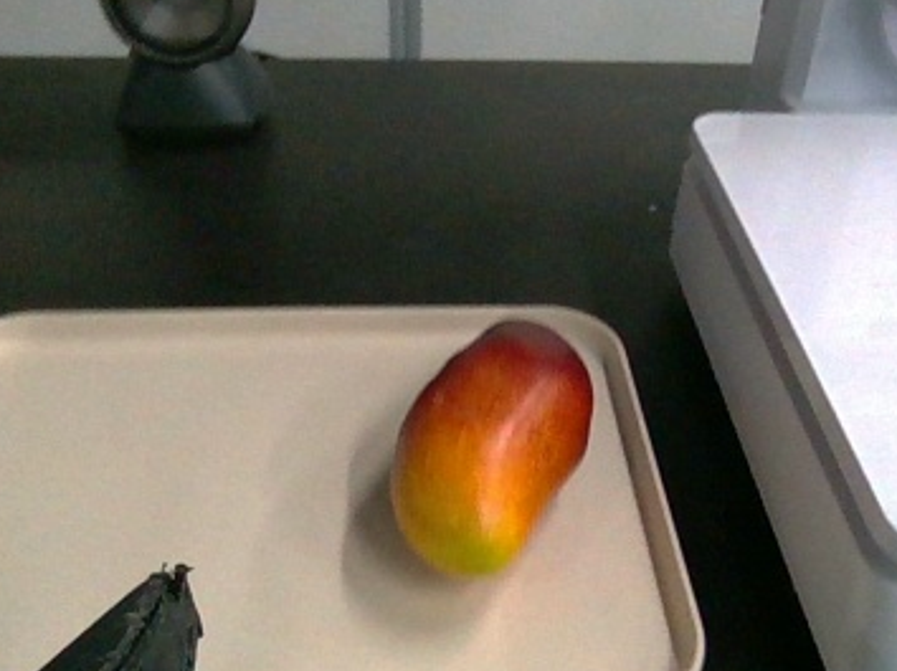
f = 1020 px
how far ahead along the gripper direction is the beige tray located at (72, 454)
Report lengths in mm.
Still 264 mm.
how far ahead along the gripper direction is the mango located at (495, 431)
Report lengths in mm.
Still 219 mm.
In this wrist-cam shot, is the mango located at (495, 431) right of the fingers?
No
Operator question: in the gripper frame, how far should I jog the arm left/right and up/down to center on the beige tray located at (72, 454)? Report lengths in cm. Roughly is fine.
The gripper should go 19 cm left and 18 cm down.
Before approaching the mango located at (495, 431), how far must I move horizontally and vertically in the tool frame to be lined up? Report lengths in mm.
The sideways and vertical offset from the gripper's axis to the mango located at (495, 431) is 13 mm left and 136 mm down.
